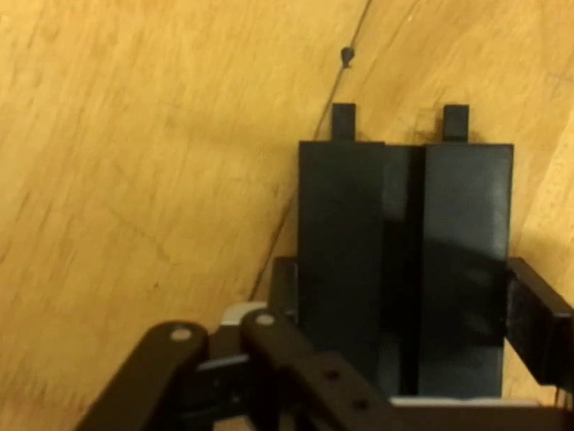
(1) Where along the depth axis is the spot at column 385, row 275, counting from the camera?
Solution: About 0.164 m from the camera.
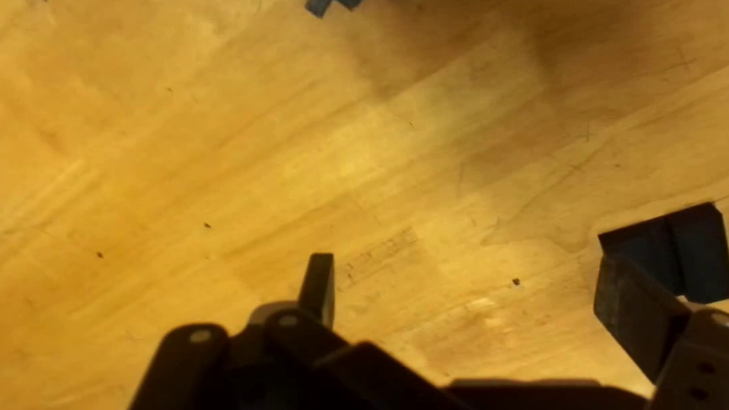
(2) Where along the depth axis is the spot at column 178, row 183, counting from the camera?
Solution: About 0.326 m from the camera.
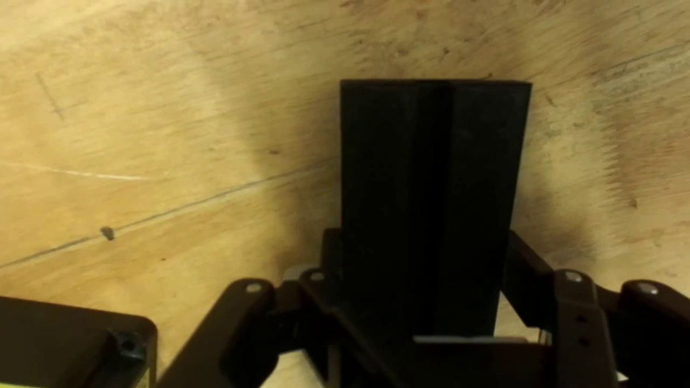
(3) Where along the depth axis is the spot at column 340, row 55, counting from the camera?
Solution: About 0.141 m from the camera.
